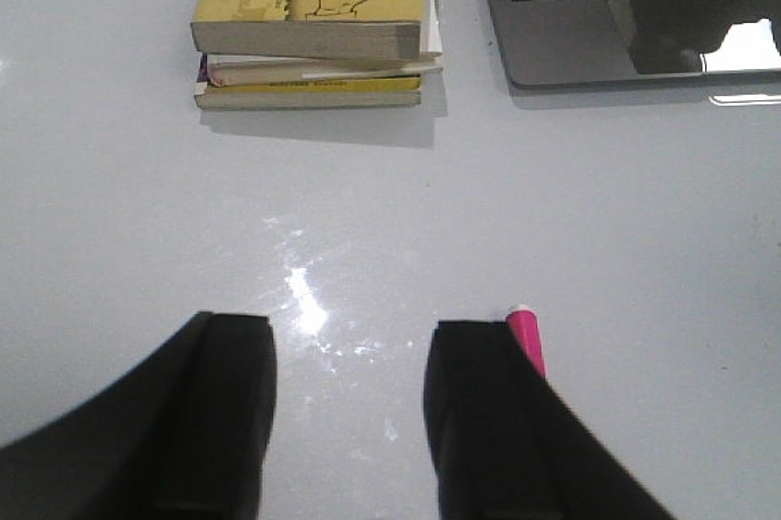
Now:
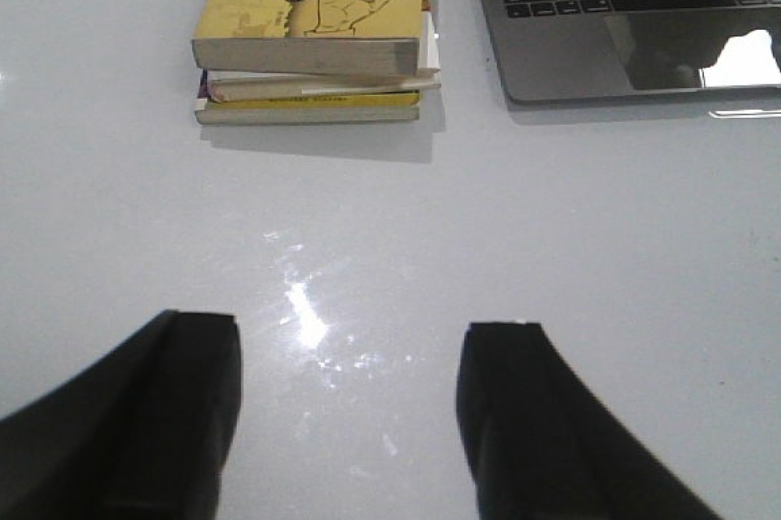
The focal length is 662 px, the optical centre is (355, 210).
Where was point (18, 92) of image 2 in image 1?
[16, 78]
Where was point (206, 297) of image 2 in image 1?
[207, 282]
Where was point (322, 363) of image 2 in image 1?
[323, 348]
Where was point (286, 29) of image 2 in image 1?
[286, 11]
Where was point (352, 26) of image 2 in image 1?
[353, 9]
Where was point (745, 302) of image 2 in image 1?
[746, 288]
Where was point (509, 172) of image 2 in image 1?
[511, 157]
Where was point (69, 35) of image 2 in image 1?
[68, 19]
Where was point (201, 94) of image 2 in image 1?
[200, 78]
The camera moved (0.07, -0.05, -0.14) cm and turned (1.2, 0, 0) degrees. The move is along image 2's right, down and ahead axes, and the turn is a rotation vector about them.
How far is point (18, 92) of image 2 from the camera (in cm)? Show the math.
Same point in image 1: (16, 78)
Lens distortion: small
With the camera's turn undone = (16, 78) rotated by (-1.2, 0, 0) degrees = (17, 92)
Shift in x = 17 − 18 = -1 px, too small to triangulate
Depth ≈ 48.8 cm
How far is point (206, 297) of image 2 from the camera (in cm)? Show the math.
Same point in image 1: (207, 282)
Lens distortion: small
With the camera's turn undone = (207, 282) rotated by (-1.2, 0, 0) degrees = (207, 296)
Shift in x = 207 − 206 = 1 px, too small to triangulate
Depth ≈ 37.4 cm
